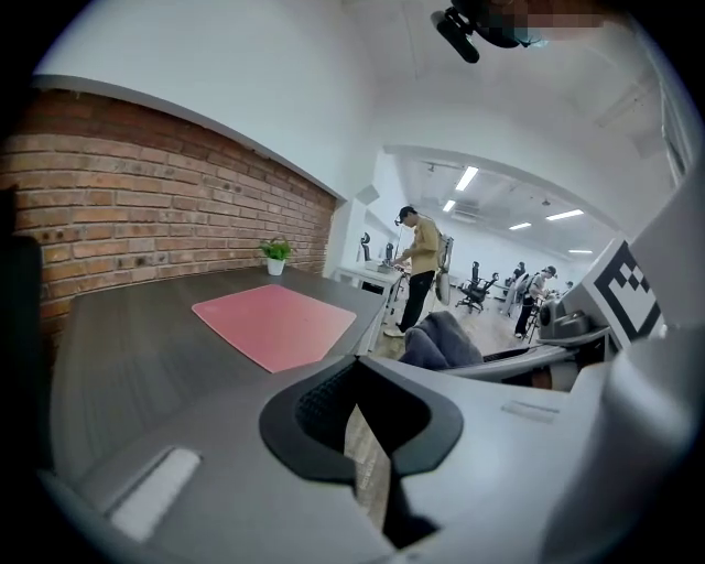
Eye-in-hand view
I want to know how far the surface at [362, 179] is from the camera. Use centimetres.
approx. 154.6cm
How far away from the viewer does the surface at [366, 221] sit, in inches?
approx. 99.2in
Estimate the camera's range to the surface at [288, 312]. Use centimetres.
approx. 55.0cm
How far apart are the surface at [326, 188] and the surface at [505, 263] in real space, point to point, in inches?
approx. 211.6in
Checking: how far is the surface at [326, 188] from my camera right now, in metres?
approx. 1.317m
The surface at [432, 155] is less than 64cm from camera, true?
no
